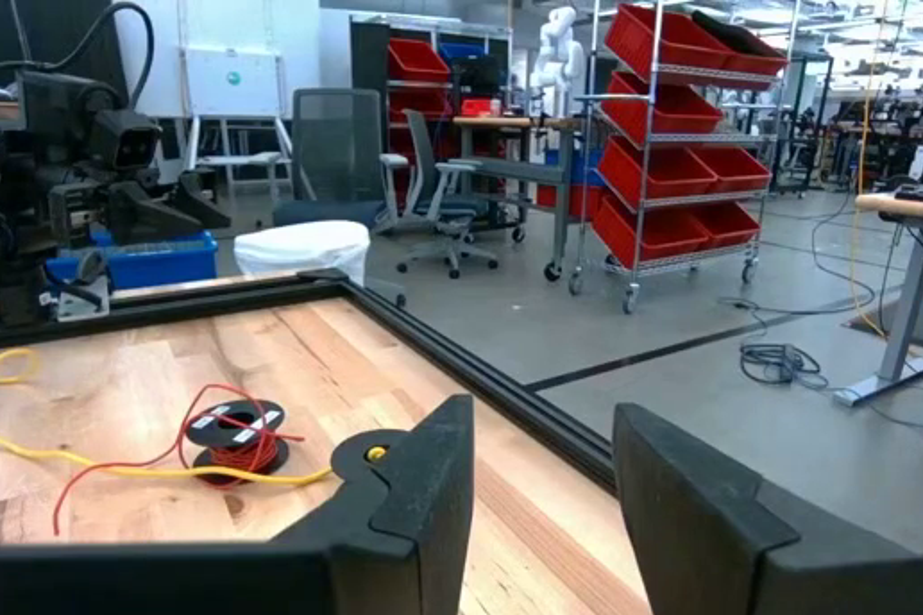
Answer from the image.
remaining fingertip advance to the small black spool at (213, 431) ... 26 cm
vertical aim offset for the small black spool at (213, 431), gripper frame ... down 16 cm
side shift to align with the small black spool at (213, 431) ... left 21 cm
